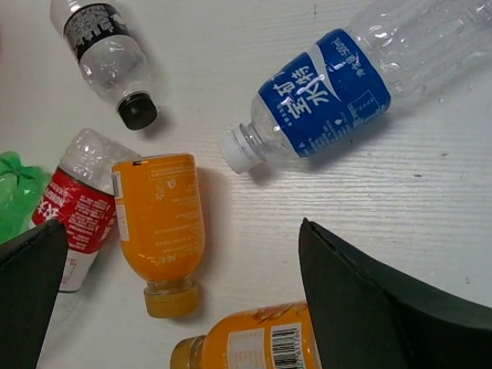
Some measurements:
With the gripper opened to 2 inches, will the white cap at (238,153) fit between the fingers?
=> Yes.
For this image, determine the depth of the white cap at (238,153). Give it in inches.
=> 12.1 inches.
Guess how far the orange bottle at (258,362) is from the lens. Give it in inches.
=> 9.8 inches.
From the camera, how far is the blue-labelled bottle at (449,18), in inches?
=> 10.6 inches.
